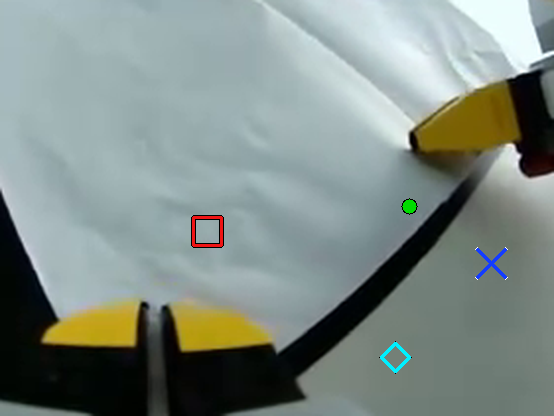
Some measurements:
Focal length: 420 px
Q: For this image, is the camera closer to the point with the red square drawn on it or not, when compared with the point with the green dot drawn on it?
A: Yes
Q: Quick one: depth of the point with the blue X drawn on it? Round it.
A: 18 cm.
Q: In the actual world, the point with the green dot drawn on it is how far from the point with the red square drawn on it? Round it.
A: My estimate is 9 cm.
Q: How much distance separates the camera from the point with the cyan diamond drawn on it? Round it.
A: It's 14 cm away.
